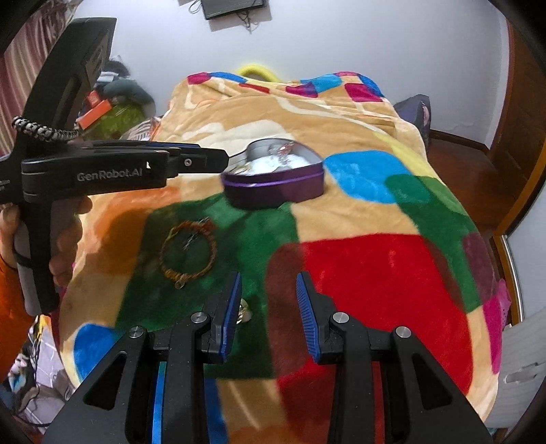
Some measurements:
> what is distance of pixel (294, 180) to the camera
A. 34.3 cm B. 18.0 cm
B
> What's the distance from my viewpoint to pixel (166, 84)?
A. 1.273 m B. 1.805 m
A
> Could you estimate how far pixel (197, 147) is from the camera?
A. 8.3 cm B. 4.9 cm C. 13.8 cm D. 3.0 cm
C
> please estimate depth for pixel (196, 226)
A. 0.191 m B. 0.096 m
A
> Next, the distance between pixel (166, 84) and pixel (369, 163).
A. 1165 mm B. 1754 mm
B
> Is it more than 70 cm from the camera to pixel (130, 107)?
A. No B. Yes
B
